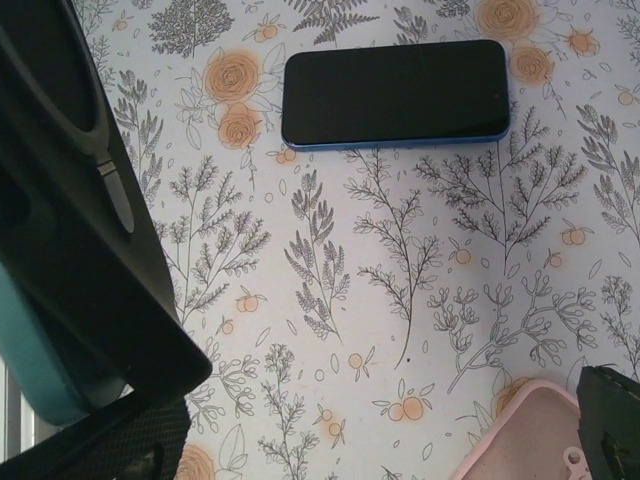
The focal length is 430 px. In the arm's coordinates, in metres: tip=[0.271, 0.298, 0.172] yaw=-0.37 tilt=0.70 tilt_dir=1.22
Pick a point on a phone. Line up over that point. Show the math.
Phone: at (406, 95)
Going straight down, the gripper lands at: (394, 372)
Error right in the image ≈ 0.009 m
Error up in the image ≈ 0.173 m
Image right, in the arm's axes = (cos(yaw), sin(yaw)) = (cos(-0.37), sin(-0.37)) = (0.932, -0.362)
Image up, in the arm's axes = (-sin(yaw), cos(yaw)) = (0.362, 0.932)
Move = error right × image right + error up × image up = 0.009 × (0.932, -0.362) + 0.173 × (0.362, 0.932) = (0.071, 0.158) m
Goal = tip + move = (0.271, 0.298) + (0.071, 0.158) = (0.342, 0.456) m
Length of the move = √(0.071² + 0.158²) = 0.173 m
Lined up before moving (within 0.02 m)? 0.173 ≥ 0.02, so no
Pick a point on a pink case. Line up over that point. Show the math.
Pink case: at (530, 447)
Going straight down, the gripper lands at: (394, 372)
Error right in the image ≈ 0.074 m
Error up in the image ≈ -0.039 m
Image right, in the arm's axes = (cos(yaw), sin(yaw)) = (cos(-0.37), sin(-0.37)) = (0.932, -0.362)
Image up, in the arm's axes = (-sin(yaw), cos(yaw)) = (0.362, 0.932)
Move = error right × image right + error up × image up = 0.074 × (0.932, -0.362) + (-0.039) × (0.362, 0.932) = (0.055, -0.063) m
Goal = tip + move = (0.271, 0.298) + (0.055, -0.063) = (0.326, 0.235) m
Length of the move = √(0.055² + (-0.063)²) = 0.084 m
Lined up before moving (within 0.02 m)? 0.084 ≥ 0.02, so no
